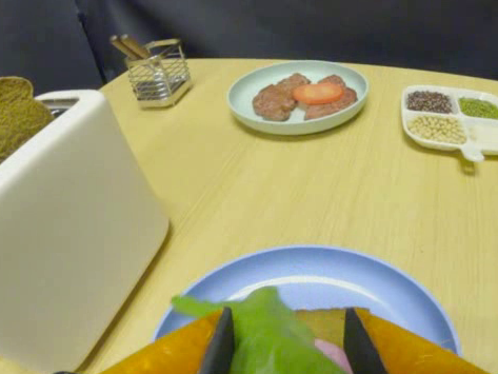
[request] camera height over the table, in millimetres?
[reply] 245 mm
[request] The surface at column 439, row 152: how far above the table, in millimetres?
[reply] 0 mm
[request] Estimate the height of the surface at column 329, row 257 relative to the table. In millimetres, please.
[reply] 17 mm
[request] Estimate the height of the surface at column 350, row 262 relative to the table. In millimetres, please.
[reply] 18 mm
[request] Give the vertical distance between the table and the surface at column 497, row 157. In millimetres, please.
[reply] 0 mm
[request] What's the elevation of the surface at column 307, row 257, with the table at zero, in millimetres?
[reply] 15 mm
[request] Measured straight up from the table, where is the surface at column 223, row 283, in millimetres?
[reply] 15 mm
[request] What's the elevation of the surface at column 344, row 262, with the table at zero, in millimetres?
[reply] 17 mm
